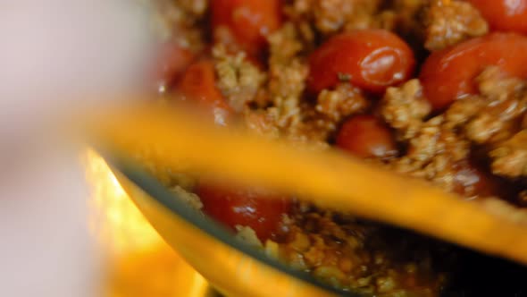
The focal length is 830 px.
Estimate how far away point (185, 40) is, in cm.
28.8
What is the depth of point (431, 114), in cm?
24.3
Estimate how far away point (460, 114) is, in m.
0.23
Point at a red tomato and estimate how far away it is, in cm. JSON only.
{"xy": [361, 61], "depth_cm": 24.7}
